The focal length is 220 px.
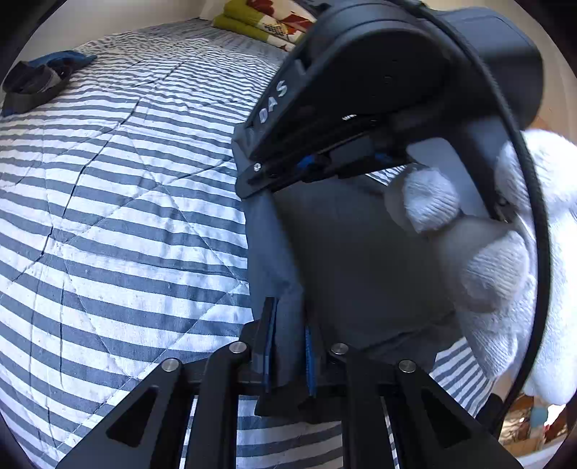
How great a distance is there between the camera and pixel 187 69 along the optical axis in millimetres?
273

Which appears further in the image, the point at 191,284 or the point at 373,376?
the point at 191,284

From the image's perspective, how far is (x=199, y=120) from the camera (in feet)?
0.708

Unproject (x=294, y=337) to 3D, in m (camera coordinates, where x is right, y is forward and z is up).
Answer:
(0.002, 0.093, -0.041)

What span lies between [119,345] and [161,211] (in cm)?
10.0

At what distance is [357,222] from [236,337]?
0.174 metres

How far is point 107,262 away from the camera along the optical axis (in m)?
0.109

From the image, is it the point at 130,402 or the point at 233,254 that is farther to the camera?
the point at 233,254

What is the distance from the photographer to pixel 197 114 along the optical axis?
0.220m

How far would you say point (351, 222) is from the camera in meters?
0.233

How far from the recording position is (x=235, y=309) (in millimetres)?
140

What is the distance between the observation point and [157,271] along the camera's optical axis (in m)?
0.125

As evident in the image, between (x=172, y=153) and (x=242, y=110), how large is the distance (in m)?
0.142

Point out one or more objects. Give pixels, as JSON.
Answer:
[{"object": "white knitted glove", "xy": [505, 260]}]

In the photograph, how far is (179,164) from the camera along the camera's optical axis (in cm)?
17.4

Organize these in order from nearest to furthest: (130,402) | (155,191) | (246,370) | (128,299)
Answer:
(130,402) → (246,370) → (128,299) → (155,191)

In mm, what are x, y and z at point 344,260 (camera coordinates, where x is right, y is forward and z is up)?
(52, 203, -14)

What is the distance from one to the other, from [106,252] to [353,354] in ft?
0.510
